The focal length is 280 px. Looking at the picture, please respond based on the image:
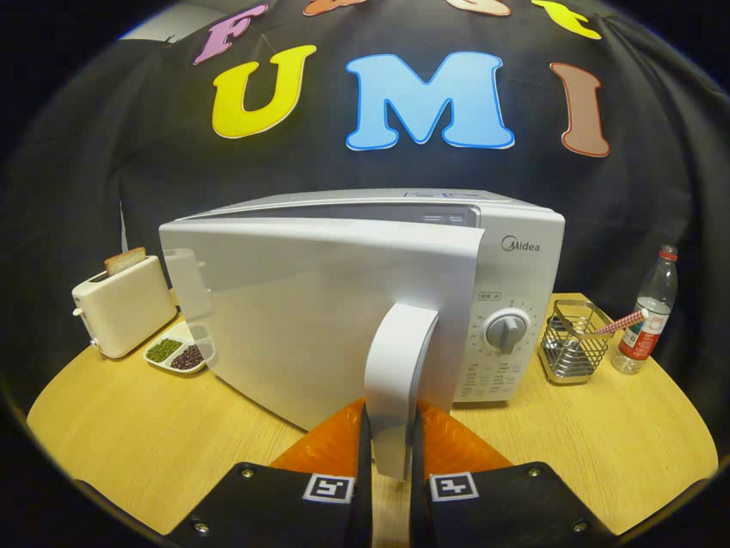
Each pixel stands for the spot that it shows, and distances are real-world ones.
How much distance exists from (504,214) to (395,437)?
0.577ft

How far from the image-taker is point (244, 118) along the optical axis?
1.839ft

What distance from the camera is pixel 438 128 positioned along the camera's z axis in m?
0.495

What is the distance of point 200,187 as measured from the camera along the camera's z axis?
25.17 inches

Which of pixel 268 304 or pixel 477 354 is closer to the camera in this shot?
pixel 268 304

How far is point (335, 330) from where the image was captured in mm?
146

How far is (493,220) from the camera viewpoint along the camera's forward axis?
0.182 metres

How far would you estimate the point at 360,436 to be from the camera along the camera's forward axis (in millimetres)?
96

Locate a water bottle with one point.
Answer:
[653,317]

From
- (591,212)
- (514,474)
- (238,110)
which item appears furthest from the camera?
(238,110)

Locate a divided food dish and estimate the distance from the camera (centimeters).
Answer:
(178, 346), 41.5 centimeters

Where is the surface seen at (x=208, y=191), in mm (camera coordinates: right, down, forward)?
(-423, -257, 642)

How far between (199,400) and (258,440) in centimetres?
12.3

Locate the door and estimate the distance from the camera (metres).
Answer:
[316,315], 0.149 metres

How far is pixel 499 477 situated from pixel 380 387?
2.44 inches

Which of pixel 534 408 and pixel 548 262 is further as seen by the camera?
pixel 534 408

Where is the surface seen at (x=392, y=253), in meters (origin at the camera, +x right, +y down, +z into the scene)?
(0.011, -0.010, 0.113)

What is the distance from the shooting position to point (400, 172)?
55.5 cm

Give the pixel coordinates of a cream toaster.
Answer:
[123, 305]

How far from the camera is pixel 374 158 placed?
0.557 metres

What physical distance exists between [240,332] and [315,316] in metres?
0.098

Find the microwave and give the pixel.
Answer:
(514, 255)

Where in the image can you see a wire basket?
(570,345)
